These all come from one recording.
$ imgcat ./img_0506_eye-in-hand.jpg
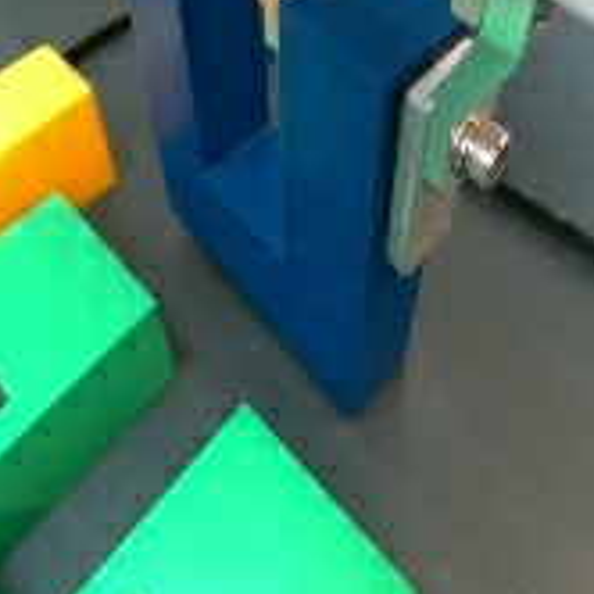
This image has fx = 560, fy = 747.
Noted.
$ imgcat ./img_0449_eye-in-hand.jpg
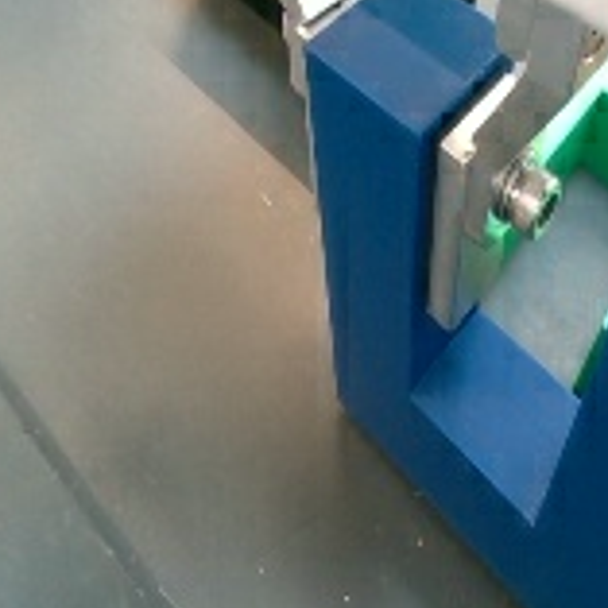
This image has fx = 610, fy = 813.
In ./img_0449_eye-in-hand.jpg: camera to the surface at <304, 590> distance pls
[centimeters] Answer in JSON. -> {"estimate_cm": 18}
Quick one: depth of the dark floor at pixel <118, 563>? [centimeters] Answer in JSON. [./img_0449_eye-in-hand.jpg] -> {"estimate_cm": 17}
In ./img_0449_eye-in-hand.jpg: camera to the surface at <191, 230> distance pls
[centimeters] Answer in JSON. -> {"estimate_cm": 24}
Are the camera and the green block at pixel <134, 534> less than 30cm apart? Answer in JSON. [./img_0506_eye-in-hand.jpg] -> {"estimate": true}
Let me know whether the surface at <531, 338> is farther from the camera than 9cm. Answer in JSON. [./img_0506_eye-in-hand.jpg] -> {"estimate": true}
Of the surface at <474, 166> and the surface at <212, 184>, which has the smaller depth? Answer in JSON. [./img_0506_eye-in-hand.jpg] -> {"estimate": "surface at <474, 166>"}
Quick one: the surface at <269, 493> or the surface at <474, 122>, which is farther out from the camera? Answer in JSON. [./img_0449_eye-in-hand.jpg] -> {"estimate": "surface at <269, 493>"}
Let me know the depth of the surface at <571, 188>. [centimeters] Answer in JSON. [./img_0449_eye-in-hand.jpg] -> {"estimate_cm": 24}
